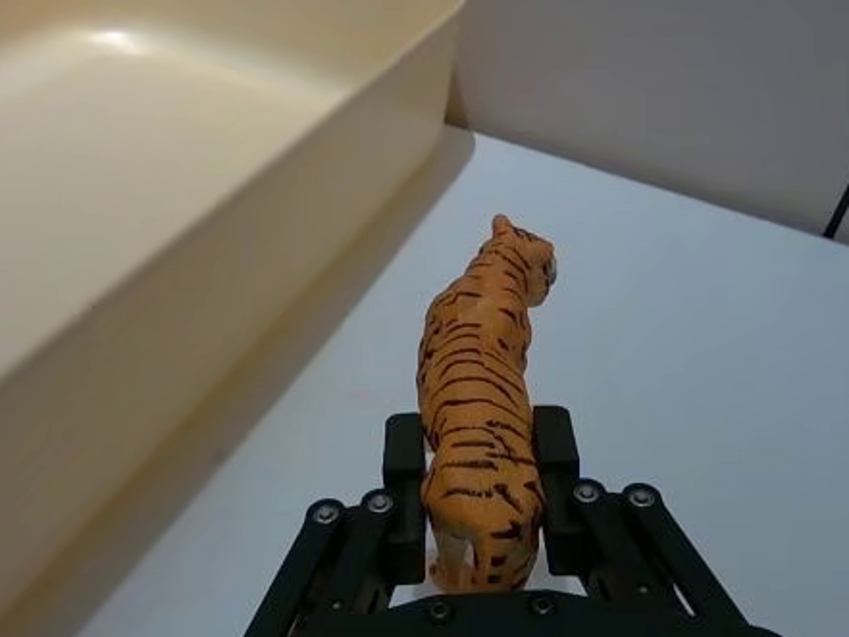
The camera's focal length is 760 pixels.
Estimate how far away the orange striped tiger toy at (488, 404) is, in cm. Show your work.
Real size ≈ 2.5 cm
Opposite edges: (419, 400), (532, 407)
Size in the image = sqrt((532 - 419)^2 + (407 - 400)^2) = 113 px
Distance = focal length * real size / size in the image = 760 * 2.5 / 113 = 16.8 cm
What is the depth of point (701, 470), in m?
0.26
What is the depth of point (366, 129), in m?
0.27
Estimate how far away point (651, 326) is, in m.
0.30
